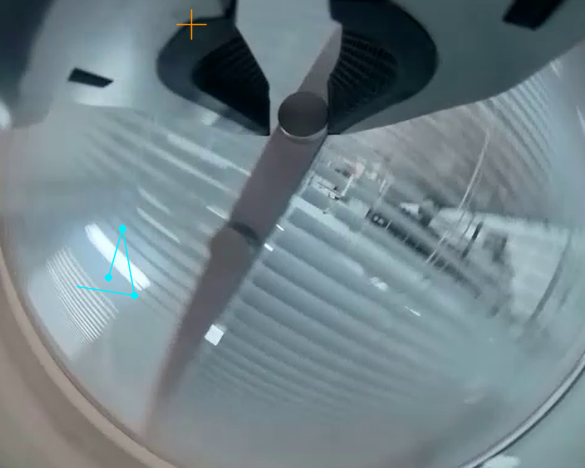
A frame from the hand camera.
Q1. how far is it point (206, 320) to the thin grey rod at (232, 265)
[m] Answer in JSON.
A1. {"value_m": 0.074}

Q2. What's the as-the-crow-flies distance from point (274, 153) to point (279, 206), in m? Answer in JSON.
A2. {"value_m": 0.036}

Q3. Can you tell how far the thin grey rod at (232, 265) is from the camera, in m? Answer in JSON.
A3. {"value_m": 0.124}

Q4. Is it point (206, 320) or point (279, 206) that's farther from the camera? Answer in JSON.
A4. {"value": "point (206, 320)"}

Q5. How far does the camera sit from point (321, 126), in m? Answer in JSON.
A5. {"value_m": 0.096}

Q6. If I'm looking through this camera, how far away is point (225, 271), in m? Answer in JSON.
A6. {"value_m": 0.138}

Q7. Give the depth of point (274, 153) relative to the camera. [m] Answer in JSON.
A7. {"value_m": 0.119}

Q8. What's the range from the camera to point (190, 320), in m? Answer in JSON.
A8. {"value_m": 0.155}

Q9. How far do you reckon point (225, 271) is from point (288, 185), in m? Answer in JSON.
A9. {"value_m": 0.081}

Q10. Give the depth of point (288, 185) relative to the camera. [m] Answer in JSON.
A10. {"value_m": 0.122}

